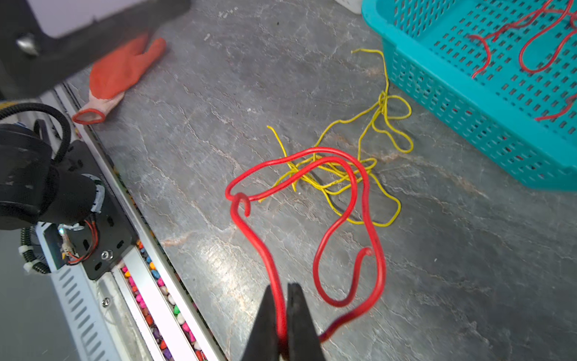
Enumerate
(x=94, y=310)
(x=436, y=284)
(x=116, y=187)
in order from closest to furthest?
(x=436, y=284) → (x=94, y=310) → (x=116, y=187)

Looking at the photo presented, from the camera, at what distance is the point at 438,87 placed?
22.9 cm

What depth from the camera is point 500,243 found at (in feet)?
0.823

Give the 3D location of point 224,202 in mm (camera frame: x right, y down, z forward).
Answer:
(-80, 25, 313)

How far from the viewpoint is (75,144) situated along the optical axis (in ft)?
1.214

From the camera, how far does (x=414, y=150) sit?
0.939 feet

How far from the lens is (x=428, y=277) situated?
255mm

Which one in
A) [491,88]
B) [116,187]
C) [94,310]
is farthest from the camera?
[116,187]

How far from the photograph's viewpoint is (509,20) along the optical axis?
30.0 centimetres

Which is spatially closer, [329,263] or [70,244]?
[329,263]

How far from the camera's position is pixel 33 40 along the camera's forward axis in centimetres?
8.5

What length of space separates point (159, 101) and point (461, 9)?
1.456ft

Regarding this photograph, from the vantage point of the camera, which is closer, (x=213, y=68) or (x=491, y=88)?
(x=491, y=88)

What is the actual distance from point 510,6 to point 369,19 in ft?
0.774

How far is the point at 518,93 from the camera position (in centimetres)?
27.7

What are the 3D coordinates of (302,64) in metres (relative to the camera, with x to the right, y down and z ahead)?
(0.020, -0.156, 0.343)

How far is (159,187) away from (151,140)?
0.243 feet

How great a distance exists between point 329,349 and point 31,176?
0.329 meters

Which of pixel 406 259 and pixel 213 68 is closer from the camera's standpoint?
pixel 406 259

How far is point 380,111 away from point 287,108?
11.8 centimetres

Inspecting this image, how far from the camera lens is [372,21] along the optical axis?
21.5 cm

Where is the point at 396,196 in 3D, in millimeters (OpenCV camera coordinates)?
(118, 15, 278)

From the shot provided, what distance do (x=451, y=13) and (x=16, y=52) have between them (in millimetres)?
420
